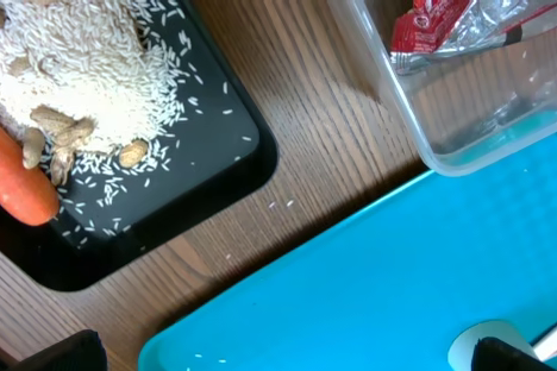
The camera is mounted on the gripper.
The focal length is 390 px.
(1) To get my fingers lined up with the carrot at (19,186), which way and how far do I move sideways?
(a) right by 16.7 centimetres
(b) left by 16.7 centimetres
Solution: (b)
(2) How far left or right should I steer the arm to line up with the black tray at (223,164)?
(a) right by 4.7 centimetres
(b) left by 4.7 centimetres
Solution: (b)
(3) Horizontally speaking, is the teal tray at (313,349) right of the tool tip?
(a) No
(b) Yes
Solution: (b)
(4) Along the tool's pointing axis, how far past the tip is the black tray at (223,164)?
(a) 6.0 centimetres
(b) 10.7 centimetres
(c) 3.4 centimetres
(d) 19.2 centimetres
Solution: (d)
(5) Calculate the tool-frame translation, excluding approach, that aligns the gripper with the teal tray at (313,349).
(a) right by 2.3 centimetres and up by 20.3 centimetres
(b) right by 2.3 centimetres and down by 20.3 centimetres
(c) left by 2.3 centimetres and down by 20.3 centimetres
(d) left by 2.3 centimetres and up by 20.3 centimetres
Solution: (b)
